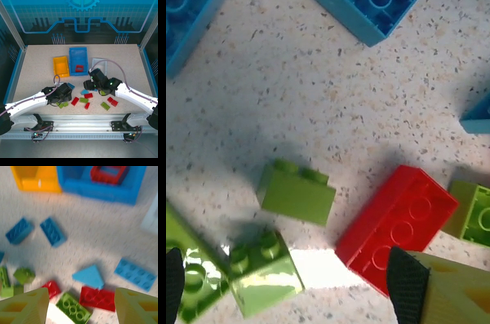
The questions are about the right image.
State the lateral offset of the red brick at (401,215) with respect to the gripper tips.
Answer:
Something like 6.0 centimetres to the right.
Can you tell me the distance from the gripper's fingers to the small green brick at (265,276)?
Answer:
Something like 5.8 centimetres.
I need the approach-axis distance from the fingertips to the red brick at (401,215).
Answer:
6.5 centimetres in the pointing direction.
